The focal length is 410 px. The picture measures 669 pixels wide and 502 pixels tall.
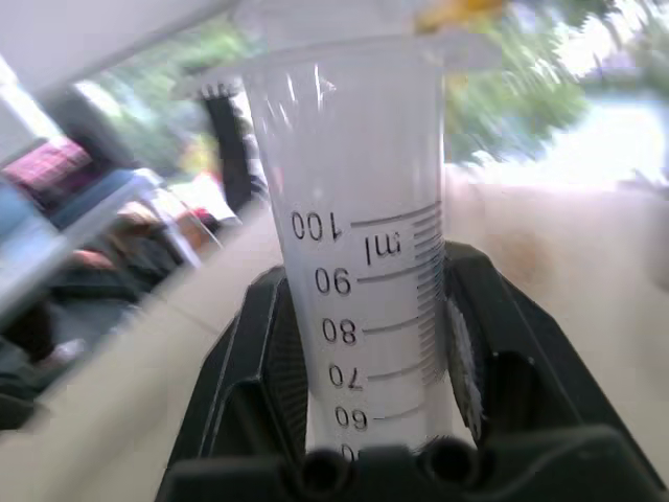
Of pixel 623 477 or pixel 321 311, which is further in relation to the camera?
pixel 321 311

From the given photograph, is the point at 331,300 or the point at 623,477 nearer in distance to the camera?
the point at 623,477

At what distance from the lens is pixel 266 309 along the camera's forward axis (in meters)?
0.075

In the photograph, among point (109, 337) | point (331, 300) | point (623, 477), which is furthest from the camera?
point (109, 337)

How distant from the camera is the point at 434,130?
2.84 inches

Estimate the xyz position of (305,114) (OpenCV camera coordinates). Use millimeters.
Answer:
(-4, -22, 68)

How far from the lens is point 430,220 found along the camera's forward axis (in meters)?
0.075

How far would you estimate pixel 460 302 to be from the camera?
0.074 meters

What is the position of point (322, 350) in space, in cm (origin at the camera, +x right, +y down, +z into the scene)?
(-0.2, 2.0, 8.1)

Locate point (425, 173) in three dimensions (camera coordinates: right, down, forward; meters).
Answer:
(0.017, -0.014, 0.072)

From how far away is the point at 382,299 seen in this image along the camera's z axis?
75 mm

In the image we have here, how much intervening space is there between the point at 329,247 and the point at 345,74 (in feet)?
0.093

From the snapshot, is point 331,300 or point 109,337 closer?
point 331,300

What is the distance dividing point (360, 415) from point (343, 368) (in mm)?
12

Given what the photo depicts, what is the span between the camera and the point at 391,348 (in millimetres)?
79

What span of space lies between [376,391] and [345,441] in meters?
0.015

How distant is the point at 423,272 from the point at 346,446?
41 millimetres

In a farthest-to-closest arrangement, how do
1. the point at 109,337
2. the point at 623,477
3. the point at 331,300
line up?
the point at 109,337, the point at 331,300, the point at 623,477

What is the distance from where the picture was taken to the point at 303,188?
0.071 meters

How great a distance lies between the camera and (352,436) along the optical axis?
8.7cm

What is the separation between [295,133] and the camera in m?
0.069

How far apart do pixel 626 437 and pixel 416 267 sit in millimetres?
40

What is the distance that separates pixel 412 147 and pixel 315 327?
3.8 centimetres
